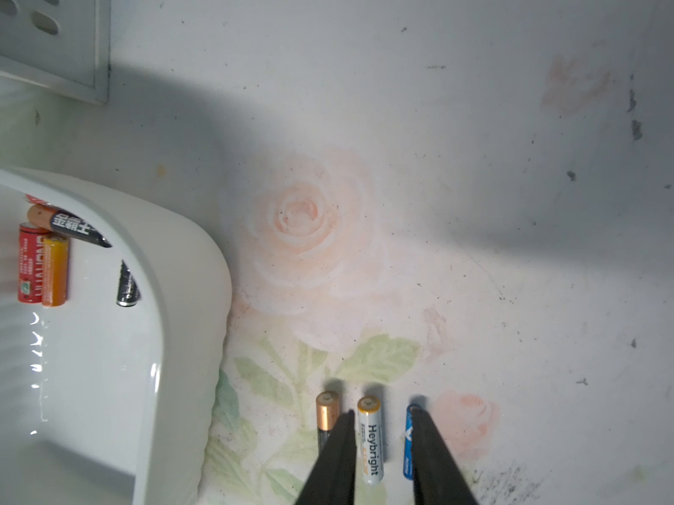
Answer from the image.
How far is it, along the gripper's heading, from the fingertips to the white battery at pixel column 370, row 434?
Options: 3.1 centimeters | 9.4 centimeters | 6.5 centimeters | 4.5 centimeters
4.5 centimeters
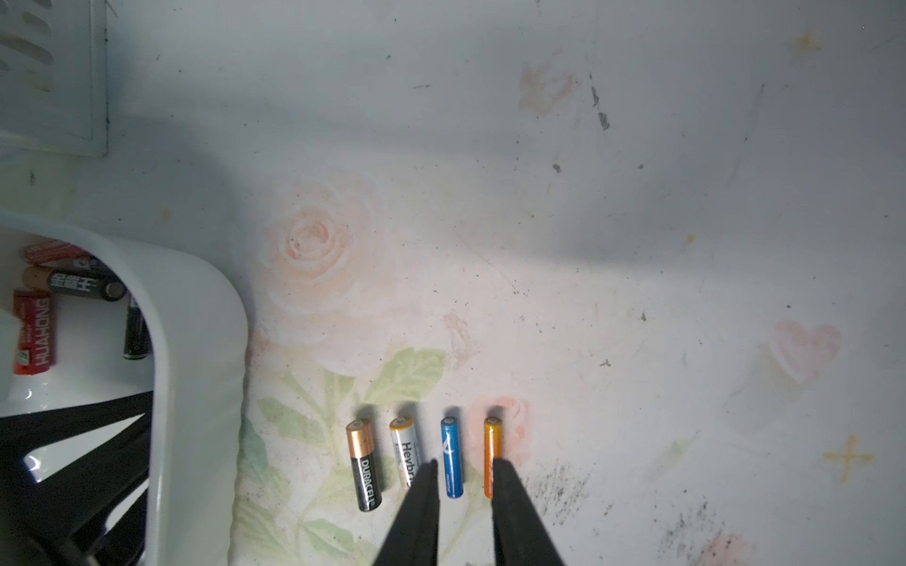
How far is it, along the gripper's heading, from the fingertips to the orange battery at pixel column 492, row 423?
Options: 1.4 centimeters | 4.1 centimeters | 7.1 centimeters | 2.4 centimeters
7.1 centimeters
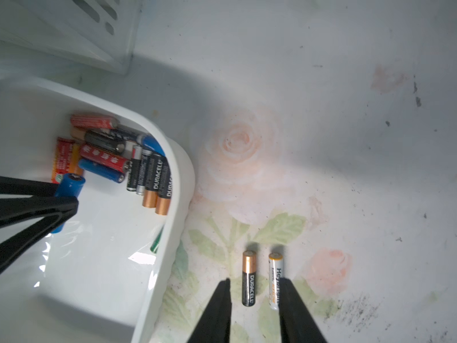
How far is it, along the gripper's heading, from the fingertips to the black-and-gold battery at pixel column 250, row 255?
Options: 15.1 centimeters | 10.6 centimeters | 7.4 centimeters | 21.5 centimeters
7.4 centimeters
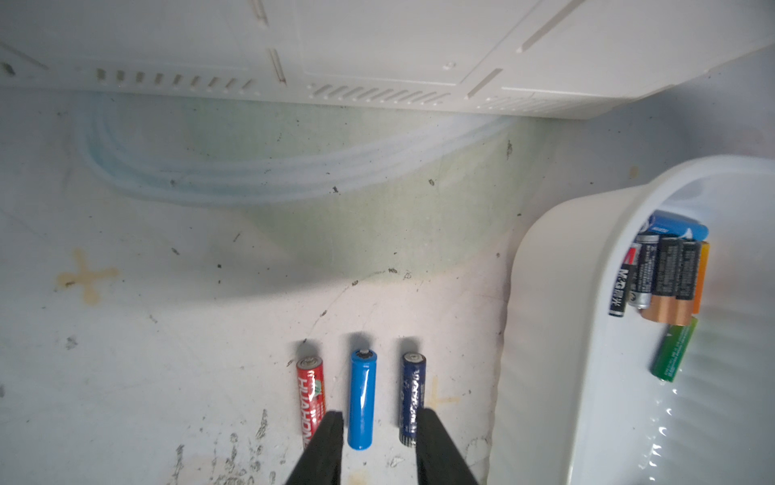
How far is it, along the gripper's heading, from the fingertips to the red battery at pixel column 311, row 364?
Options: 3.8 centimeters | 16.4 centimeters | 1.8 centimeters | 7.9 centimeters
3.8 centimeters
